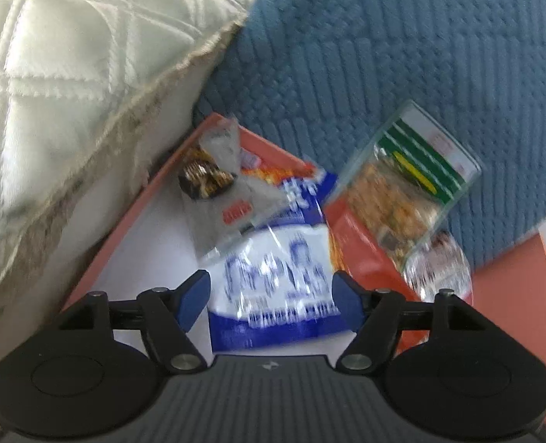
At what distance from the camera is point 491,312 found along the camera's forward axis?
277mm

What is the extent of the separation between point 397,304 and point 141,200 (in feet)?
0.502

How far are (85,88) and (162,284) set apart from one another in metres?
0.130

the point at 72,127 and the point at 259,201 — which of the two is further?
the point at 259,201

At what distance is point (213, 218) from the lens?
0.643ft

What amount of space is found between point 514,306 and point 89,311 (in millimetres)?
396

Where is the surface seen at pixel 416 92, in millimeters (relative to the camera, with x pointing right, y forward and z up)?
(112, 190, 100)

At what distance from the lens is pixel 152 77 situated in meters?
0.110

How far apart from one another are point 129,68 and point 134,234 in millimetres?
108

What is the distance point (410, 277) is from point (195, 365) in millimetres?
244

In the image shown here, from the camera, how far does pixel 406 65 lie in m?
0.172

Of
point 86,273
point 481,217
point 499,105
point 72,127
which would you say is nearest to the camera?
point 72,127

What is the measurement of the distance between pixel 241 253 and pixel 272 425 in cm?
15.5

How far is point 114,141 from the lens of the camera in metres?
0.106

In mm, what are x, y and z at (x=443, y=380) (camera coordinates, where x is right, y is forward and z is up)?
(39, 50, -37)

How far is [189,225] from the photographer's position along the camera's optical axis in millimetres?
199

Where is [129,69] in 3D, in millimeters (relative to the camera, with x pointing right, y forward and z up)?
(-59, 96, 62)

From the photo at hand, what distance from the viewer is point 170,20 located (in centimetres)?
11.3

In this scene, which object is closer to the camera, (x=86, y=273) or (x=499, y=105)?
(x=86, y=273)

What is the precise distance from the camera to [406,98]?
0.198 metres

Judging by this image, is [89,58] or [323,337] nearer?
[89,58]

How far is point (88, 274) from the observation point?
12.9 cm

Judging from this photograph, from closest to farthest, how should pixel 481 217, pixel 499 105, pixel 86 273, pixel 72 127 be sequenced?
pixel 72 127 → pixel 86 273 → pixel 499 105 → pixel 481 217
